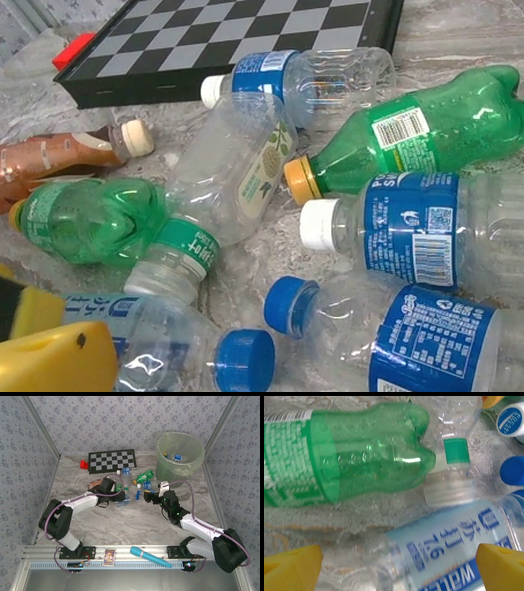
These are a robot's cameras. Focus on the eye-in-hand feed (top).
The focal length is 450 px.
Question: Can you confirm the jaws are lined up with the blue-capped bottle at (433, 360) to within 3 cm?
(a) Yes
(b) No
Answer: b

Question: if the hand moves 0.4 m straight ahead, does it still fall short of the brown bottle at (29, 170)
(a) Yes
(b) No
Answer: b

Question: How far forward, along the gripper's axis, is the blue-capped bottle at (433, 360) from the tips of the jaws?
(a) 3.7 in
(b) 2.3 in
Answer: b

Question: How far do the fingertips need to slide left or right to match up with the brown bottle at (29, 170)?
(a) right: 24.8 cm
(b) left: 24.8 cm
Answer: b

